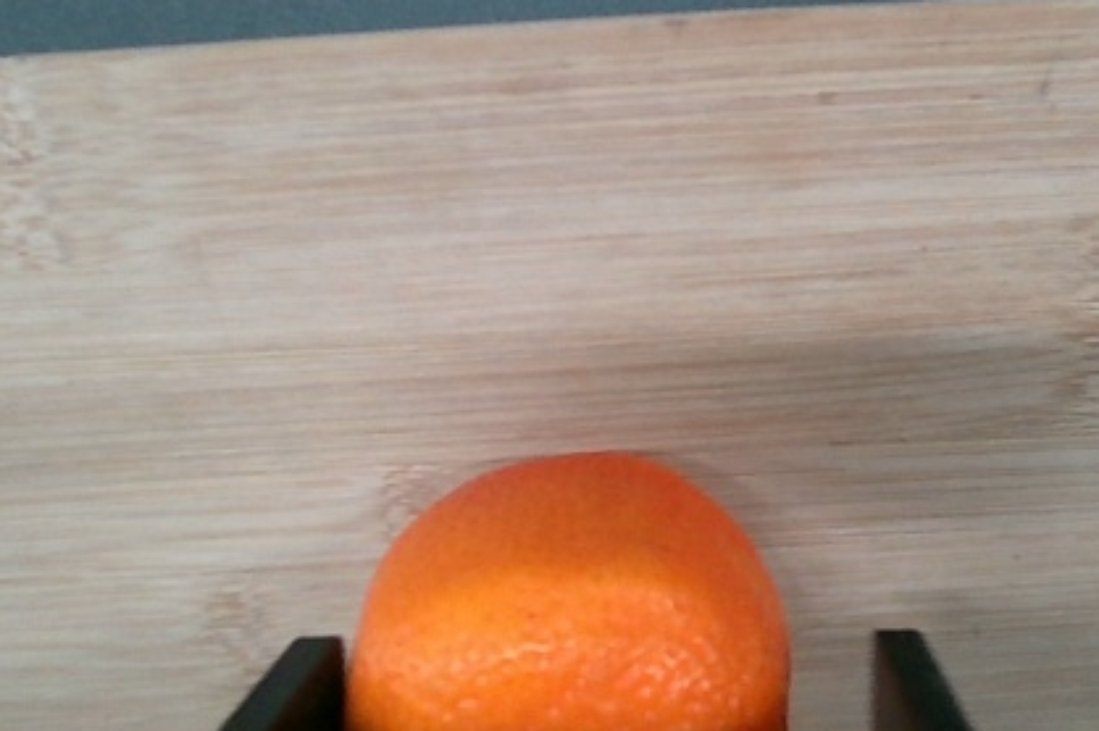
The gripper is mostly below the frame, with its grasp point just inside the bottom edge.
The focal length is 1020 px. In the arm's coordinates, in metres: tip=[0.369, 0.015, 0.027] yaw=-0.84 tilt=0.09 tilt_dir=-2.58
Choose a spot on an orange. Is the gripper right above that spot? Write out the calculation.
Orange: at (566, 692)
Spot straight below the gripper: (614, 709)
Offset right in the image ≈ -0.003 m
Offset up in the image ≈ 0.023 m
Image right, in the arm's axes = (cos(yaw), sin(yaw)) = (cos(-0.84), sin(-0.84)) = (0.667, -0.745)
Image up, in the arm's axes = (-sin(yaw), cos(yaw)) = (0.745, 0.667)
Move = offset right · image right + offset up · image up = -0.003 · (0.667, -0.745) + 0.023 · (0.745, 0.667) = (0.015, 0.018) m
New position = tip + move = (0.369, 0.015) + (0.015, 0.018) = (0.384, 0.033) m
Distance to move = √(0.015² + 0.018²) = 0.023 m
Lined up (within 0.02 m)? 0.023 ≥ 0.02, so no
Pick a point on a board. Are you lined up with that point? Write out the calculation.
Board: at (937, 264)
Spot straight below the gripper: (614, 709)
Offset right in the image ≈ 0.056 m
Offset up in the image ≈ 0.068 m
Image right, in the arm's axes = (cos(yaw), sin(yaw)) = (cos(-0.84), sin(-0.84)) = (0.667, -0.745)
Image up, in the arm's axes = (-sin(yaw), cos(yaw)) = (0.745, 0.667)
Move = offset right · image right + offset up · image up = 0.056 · (0.667, -0.745) + 0.068 · (0.745, 0.667) = (0.088, 0.004) m
New position = tip + move = (0.369, 0.015) + (0.088, 0.004) = (0.457, 0.019) m
Distance to move = √(0.088² + 0.004²) = 0.088 m
Lined up (within 0.02 m)? 0.088 ≥ 0.02, so no
